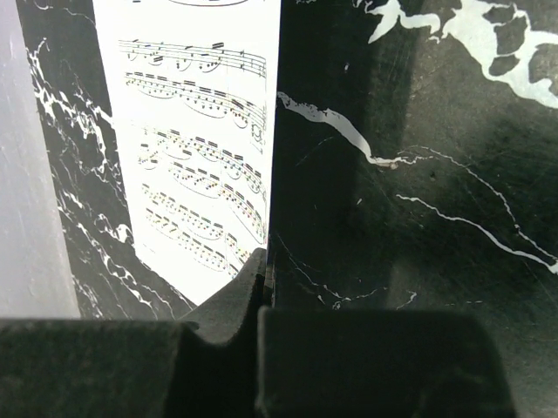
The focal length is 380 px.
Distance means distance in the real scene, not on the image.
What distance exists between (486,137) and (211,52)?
0.123 meters

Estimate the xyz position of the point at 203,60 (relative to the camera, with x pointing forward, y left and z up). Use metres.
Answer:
(0.177, 0.035, 0.069)

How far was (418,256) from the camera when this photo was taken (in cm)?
12.6

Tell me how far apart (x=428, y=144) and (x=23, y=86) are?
424 mm

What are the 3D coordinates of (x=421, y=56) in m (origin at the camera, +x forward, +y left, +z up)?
(0.106, -0.041, 0.043)

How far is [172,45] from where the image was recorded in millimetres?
191

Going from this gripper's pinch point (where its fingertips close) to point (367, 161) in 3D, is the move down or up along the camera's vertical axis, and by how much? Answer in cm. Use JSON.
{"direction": "up", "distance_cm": 3.5}

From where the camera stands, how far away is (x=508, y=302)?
10.9 centimetres

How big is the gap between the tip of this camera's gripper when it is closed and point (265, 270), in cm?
3.1

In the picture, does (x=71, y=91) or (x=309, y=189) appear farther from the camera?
(x=71, y=91)

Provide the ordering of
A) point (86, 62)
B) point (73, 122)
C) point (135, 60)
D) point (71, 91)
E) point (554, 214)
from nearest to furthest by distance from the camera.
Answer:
1. point (554, 214)
2. point (135, 60)
3. point (86, 62)
4. point (71, 91)
5. point (73, 122)

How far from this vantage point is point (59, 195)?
43.7 centimetres

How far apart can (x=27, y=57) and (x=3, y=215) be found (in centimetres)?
19.1

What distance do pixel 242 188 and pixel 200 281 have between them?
92 mm

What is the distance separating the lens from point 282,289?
9.8 centimetres

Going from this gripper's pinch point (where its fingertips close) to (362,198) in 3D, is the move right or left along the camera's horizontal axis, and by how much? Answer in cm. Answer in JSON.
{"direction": "right", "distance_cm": 3.4}

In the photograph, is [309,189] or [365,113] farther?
[309,189]

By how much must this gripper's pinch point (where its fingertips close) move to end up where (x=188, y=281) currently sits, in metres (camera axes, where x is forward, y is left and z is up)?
(0.113, 0.058, -0.031)

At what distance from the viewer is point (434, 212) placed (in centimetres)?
11.7

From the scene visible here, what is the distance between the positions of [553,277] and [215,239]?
0.537 feet

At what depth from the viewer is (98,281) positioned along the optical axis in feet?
1.405

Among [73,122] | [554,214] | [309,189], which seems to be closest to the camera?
[554,214]

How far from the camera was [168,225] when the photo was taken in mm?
258

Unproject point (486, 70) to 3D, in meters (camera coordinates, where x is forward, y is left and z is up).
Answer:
(0.096, -0.054, 0.036)

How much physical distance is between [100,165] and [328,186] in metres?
0.239

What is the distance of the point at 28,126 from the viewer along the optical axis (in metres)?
0.411

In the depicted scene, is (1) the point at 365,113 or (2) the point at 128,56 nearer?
(1) the point at 365,113
